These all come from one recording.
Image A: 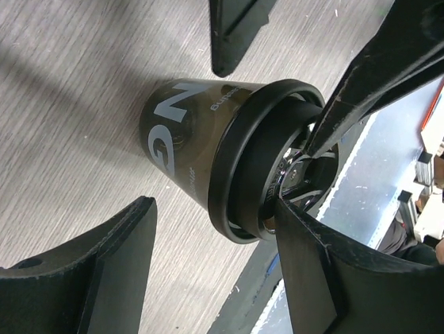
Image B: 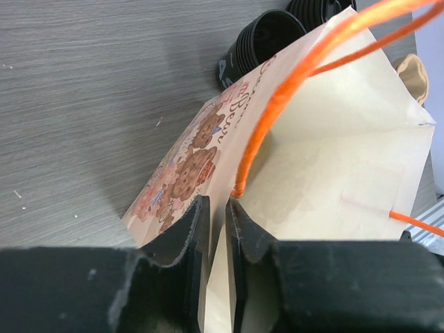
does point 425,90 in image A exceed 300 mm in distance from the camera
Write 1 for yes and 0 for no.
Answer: 1
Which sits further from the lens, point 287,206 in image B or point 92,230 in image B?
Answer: point 92,230 in image B
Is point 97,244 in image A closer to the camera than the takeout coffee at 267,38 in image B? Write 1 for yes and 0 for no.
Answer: 1
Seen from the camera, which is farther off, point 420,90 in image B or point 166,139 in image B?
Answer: point 420,90 in image B
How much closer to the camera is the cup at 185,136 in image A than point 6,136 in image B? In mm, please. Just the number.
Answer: 149
